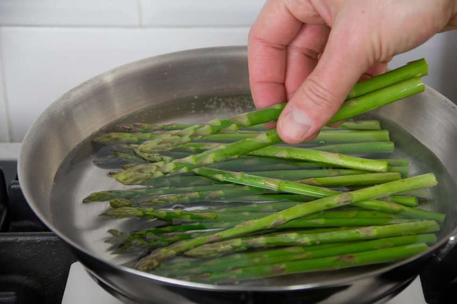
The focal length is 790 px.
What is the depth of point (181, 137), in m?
0.516
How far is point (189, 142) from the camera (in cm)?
52.9
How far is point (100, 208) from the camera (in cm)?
48.2
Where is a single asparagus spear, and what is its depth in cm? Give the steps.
Pixel: (288, 216)
Endpoints: (137, 263), (432, 175)
Apparent size = sqrt((432 - 137)^2 + (263 - 175)^2) = 308 px
Real size: about 18.0 cm
Depth = focal length * real size / apparent size = 790 * 18.0 / 308 = 46.2 cm
